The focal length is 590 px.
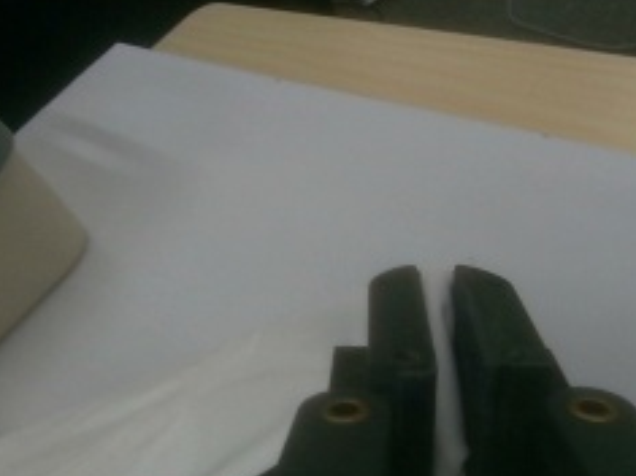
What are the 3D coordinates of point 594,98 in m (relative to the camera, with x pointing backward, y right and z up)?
(-0.340, 0.165, 0.084)

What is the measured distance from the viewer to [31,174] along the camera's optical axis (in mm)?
345

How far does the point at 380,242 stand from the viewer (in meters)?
0.30

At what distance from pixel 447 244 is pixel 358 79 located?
19.0cm

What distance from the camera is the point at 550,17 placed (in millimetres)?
1455

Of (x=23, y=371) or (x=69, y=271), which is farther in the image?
(x=69, y=271)

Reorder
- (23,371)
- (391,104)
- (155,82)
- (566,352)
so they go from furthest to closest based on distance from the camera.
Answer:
(155,82) → (391,104) → (23,371) → (566,352)

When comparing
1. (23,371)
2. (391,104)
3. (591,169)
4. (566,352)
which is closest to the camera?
(566,352)

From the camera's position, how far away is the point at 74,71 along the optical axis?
4.607 feet

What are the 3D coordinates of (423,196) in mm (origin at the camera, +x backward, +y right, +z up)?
(-312, 57, 22)

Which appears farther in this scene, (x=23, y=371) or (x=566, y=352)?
(x=23, y=371)

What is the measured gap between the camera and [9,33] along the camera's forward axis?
50.41 inches

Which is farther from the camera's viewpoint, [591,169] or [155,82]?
[155,82]

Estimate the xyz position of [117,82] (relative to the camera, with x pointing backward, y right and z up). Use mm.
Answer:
(-505, -160, 126)

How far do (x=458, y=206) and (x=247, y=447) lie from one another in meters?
0.16

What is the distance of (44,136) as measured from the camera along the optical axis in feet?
1.60

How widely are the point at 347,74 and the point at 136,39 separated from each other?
1.19m

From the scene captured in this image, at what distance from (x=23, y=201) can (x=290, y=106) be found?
170mm

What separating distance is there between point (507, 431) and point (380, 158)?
0.911 feet

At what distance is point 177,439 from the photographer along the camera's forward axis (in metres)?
0.25

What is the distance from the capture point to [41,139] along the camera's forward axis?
0.49m

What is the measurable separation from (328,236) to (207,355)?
0.289ft

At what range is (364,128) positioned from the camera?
0.36 m
